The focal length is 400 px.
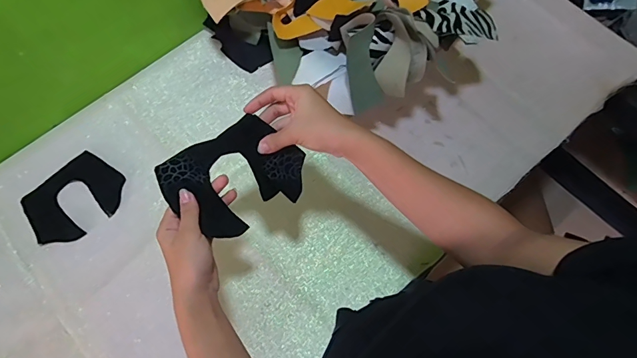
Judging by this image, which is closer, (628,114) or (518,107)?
(518,107)

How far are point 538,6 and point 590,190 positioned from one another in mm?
910

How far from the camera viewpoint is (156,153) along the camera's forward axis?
677mm

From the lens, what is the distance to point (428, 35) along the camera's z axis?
53.9cm

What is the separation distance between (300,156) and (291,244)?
21.8 cm

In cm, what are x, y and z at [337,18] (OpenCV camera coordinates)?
(2.7, -22.5, 55.9)

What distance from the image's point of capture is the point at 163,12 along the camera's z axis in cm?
67.2

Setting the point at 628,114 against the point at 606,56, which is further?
the point at 628,114

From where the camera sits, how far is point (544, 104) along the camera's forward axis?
0.733 meters

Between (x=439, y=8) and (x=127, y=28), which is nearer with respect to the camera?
(x=439, y=8)

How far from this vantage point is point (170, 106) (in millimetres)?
713

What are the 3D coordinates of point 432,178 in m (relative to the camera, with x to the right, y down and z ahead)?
(0.121, -0.001, 0.425)

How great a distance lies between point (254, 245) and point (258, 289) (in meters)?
0.068

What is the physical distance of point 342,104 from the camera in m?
0.605

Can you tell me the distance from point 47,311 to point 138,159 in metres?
0.262

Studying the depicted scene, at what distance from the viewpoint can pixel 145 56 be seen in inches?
28.18

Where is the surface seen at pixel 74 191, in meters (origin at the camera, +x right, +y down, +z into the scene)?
(-0.398, 0.020, 0.654)

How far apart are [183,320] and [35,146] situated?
515 mm

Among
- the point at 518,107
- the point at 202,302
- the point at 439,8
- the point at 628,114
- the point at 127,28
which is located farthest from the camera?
the point at 628,114

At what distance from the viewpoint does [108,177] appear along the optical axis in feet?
2.167

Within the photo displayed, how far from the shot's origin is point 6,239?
0.625 meters

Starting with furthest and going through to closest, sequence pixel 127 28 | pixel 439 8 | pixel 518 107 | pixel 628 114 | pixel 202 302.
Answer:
pixel 628 114, pixel 518 107, pixel 127 28, pixel 439 8, pixel 202 302

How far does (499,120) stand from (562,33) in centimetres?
22.7
